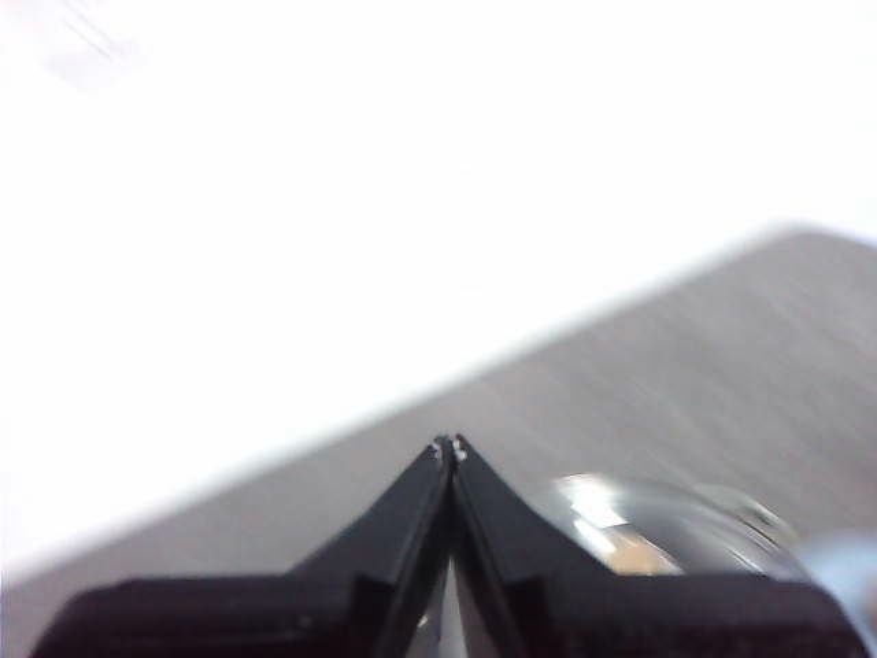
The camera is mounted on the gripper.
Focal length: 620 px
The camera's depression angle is 29°.
